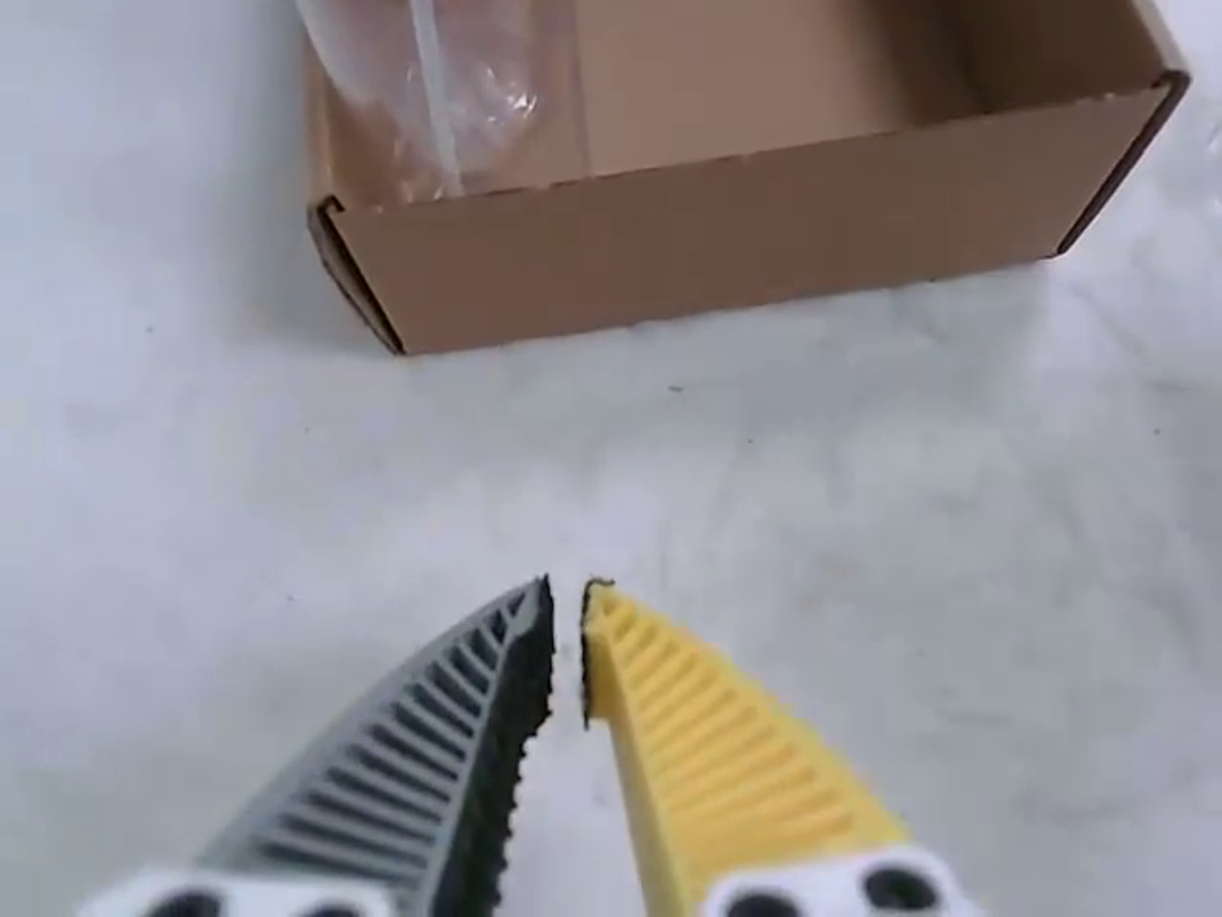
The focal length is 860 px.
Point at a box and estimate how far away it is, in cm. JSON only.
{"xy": [726, 239], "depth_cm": 16.6}
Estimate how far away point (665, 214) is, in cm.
15.6
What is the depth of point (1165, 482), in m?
0.175
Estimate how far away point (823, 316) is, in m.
0.190
